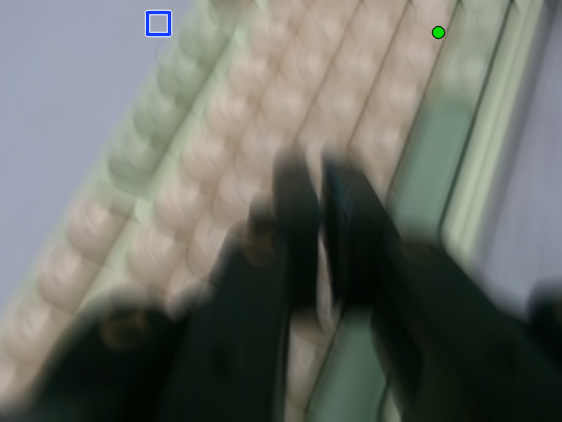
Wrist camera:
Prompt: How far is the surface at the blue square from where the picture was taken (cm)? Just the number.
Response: 22.4

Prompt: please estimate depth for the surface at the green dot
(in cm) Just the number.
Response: 14.0

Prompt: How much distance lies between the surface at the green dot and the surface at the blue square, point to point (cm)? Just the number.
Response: 16.1

